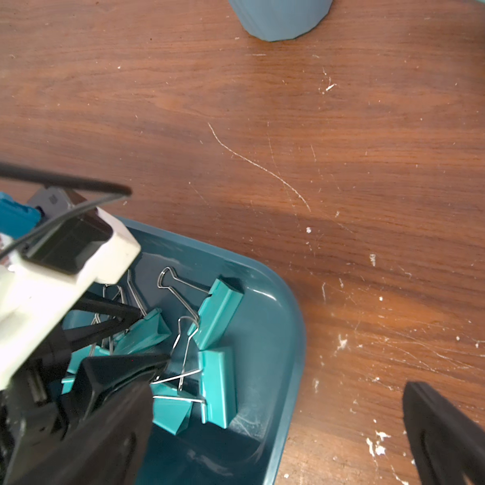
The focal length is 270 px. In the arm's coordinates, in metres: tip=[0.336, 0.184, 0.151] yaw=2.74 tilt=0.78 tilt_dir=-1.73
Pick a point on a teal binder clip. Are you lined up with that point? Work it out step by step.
Teal binder clip: at (150, 330)
Spot straight below the gripper: (296, 373)
Error right in the picture ≈ -0.134 m
Error up in the picture ≈ 0.021 m
Picture right, in the arm's axes = (cos(yaw), sin(yaw)) = (cos(2.74), sin(2.74)) = (-0.920, 0.391)
Picture up, in the arm's axes = (-sin(yaw), cos(yaw)) = (-0.391, -0.920)
Move = error right * picture right + error up * picture up = -0.134 * (-0.920, 0.391) + 0.021 * (-0.391, -0.920) = (0.115, -0.072) m
Goal = tip + move = (0.336, 0.184) + (0.115, -0.072) = (0.451, 0.112) m
Distance to move = sqrt(0.115^2 + (-0.072)^2) = 0.136 m
Lined up (within 0.02 m)? 0.136 >= 0.02, so no
